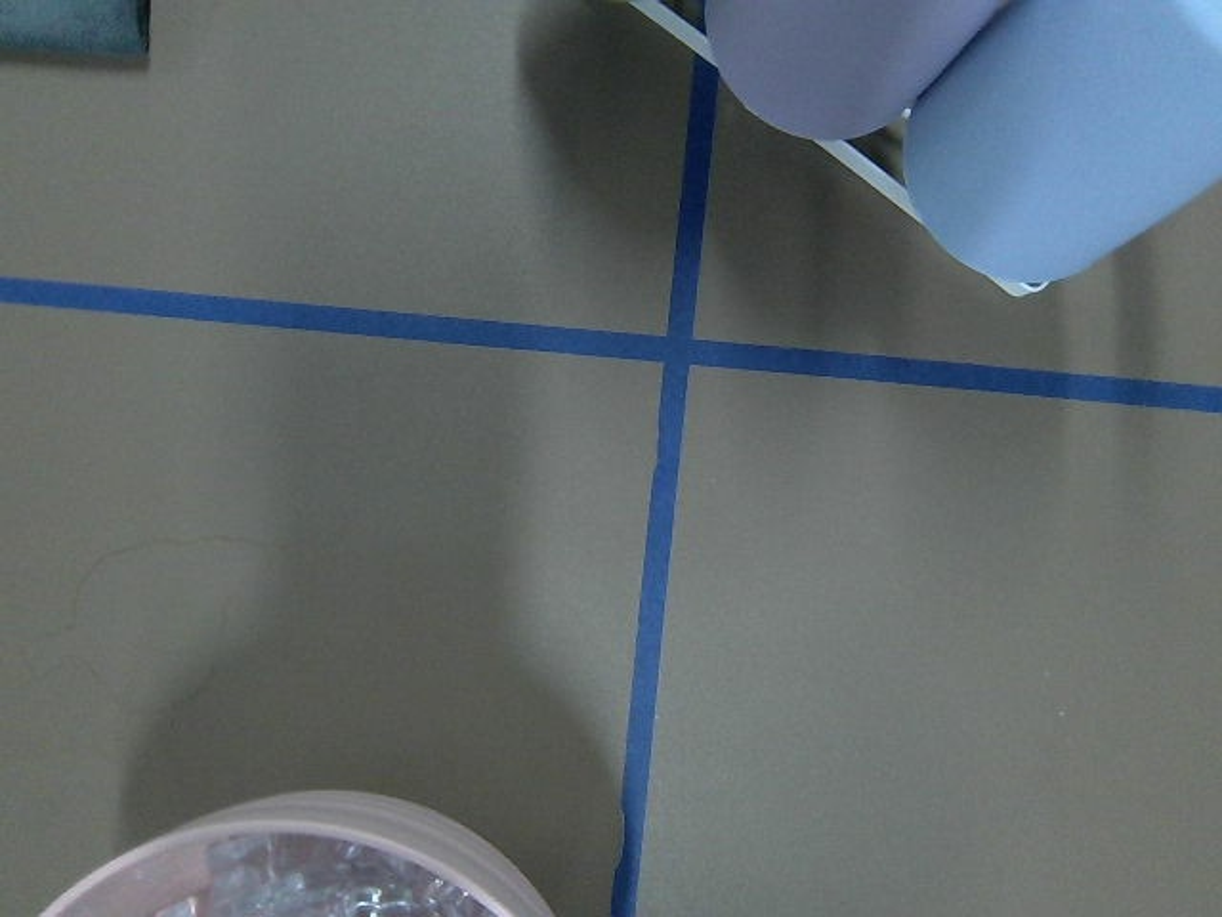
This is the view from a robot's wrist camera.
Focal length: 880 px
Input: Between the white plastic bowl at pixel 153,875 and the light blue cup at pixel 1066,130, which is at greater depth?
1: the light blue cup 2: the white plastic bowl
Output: 2
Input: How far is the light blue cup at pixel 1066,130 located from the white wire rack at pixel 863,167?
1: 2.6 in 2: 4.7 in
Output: 2
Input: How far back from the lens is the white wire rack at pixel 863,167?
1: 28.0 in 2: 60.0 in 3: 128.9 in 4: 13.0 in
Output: 4
